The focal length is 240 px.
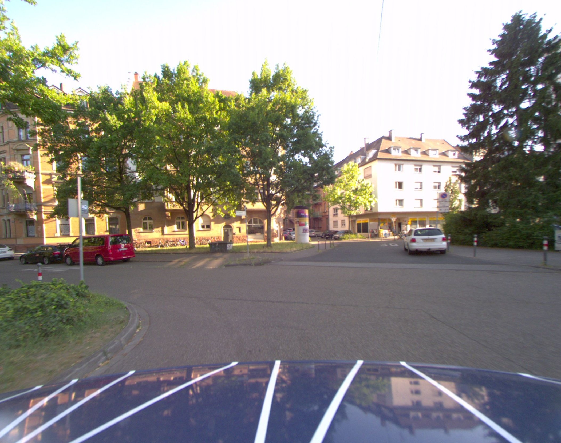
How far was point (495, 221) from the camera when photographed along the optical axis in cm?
1493

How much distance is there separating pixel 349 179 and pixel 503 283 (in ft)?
105

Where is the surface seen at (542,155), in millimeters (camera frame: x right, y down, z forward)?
(14550, -3630, 14007)

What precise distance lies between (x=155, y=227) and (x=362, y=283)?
1145 inches

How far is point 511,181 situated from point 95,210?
3442 cm

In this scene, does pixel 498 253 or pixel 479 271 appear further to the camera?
pixel 498 253

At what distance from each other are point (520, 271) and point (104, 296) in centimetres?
1358

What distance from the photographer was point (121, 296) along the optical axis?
7.09 m

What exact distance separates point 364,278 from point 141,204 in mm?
29694

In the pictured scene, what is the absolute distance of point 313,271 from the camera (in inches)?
376

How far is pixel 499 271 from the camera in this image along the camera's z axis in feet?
27.7

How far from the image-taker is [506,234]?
564 inches

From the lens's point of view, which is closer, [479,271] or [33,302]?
[33,302]

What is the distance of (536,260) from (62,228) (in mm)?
40179

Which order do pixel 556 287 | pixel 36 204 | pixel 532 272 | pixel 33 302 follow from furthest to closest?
pixel 36 204 > pixel 532 272 > pixel 556 287 > pixel 33 302

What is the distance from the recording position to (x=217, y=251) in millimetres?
18319

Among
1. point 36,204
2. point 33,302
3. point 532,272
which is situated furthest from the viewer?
point 36,204

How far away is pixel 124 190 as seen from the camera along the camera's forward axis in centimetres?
1928

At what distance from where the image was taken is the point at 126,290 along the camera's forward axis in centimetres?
792

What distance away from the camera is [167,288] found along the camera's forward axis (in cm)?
785

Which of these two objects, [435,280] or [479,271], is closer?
[435,280]

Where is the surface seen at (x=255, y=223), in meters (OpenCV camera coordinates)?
(-4.21, 0.34, 39.44)

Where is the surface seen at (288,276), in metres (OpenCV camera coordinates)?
(0.29, 2.15, 9.36)
